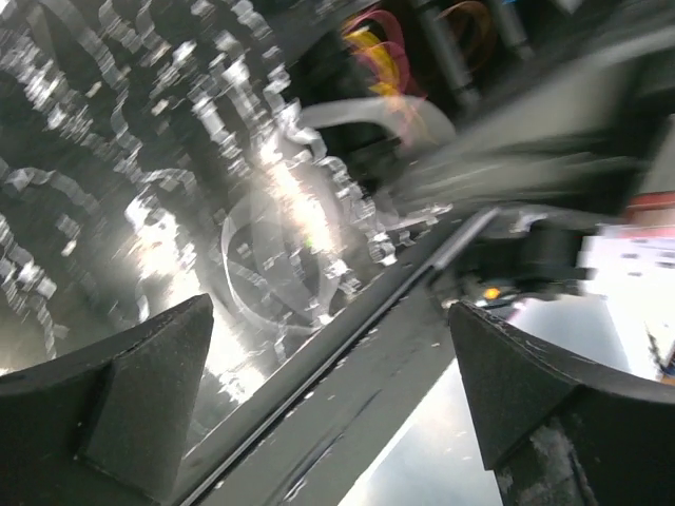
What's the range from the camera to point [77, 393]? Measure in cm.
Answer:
7cm
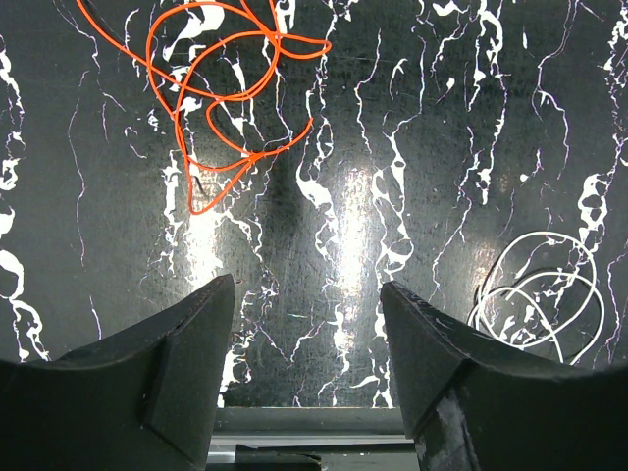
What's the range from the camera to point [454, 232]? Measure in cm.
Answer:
29cm
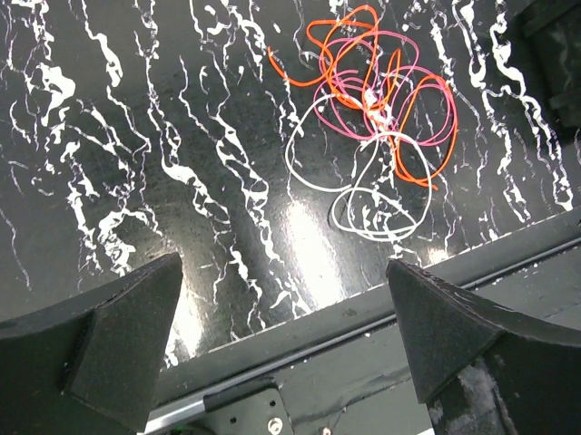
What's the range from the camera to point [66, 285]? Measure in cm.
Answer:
33cm
